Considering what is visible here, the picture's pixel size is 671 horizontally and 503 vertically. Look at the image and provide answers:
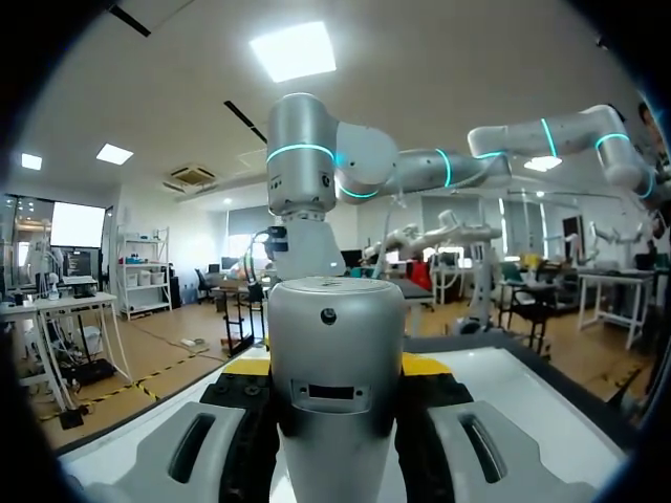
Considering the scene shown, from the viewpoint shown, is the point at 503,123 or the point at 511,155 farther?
the point at 503,123

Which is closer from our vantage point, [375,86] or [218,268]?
[375,86]

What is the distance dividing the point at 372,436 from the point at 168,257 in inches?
201.10

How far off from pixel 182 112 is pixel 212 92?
496 millimetres

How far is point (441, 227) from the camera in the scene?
50.67 inches

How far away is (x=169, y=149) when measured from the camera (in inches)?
86.35

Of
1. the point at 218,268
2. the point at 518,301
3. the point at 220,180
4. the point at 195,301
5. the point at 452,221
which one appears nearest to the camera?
the point at 452,221

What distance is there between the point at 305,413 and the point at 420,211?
4.76 metres

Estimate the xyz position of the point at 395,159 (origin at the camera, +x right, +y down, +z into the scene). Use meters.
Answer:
(0.084, -0.151, 0.306)

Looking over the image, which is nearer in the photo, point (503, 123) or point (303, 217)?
point (303, 217)

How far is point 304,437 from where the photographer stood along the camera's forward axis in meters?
0.06

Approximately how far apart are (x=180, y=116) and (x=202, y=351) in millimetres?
2706

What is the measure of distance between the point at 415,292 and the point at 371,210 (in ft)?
10.84

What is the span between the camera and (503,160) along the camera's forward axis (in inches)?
15.05

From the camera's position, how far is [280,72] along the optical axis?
135.4cm

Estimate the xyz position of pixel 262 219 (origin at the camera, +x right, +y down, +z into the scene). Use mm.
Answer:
(-1771, -901, 4795)

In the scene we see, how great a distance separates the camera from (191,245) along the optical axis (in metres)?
4.38

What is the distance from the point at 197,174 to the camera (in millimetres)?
3236

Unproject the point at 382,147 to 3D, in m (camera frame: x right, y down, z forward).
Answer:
(0.063, -0.170, 0.303)

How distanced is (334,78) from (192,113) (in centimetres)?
160.5

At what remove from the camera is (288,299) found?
72mm

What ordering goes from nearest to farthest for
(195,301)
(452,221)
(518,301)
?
1. (452,221)
2. (518,301)
3. (195,301)

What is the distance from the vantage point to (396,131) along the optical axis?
8.285 ft
